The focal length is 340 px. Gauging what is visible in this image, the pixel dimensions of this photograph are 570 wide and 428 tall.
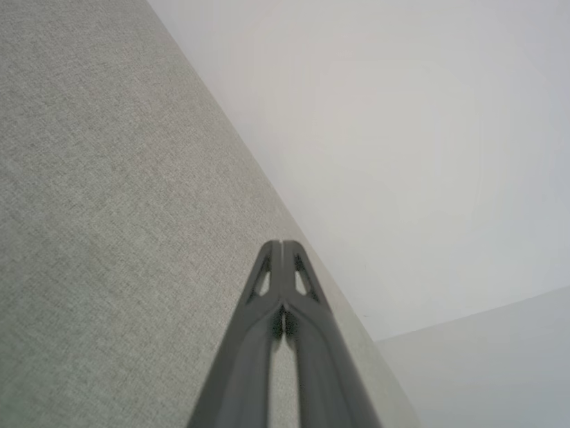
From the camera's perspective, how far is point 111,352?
161 mm

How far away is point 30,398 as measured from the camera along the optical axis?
0.129 meters

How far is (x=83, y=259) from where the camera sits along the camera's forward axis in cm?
16.4

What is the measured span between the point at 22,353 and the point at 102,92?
0.161 m

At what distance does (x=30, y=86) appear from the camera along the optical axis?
0.173 meters

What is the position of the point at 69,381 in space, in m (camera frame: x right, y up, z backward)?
(-0.090, -0.070, -0.143)

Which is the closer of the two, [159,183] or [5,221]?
[5,221]

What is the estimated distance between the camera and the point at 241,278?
268 millimetres

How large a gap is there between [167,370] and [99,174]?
11.4 centimetres

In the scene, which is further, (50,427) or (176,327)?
(176,327)

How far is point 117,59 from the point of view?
9.71 inches

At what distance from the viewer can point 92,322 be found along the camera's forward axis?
0.518 ft

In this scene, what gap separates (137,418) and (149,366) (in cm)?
2.3

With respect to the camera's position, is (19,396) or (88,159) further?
(88,159)

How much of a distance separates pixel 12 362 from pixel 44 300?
0.025 meters

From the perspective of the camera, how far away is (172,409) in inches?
7.02

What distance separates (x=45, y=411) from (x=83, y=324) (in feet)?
0.115

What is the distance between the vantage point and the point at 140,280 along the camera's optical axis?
0.616 ft

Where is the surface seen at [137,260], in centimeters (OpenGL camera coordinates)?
(-8.3, -2.6, -19.1)

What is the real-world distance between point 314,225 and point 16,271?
0.566 meters

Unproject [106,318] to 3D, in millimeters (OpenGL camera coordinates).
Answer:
(-86, -51, -165)
